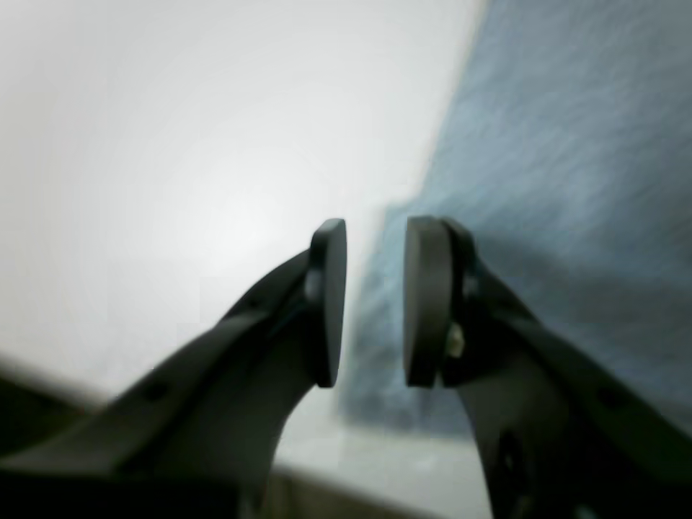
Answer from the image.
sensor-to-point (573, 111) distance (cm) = 17
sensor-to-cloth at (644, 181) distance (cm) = 16
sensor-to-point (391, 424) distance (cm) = 20
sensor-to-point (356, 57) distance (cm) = 19
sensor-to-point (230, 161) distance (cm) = 21
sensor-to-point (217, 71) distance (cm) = 21
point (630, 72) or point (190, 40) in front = point (630, 72)
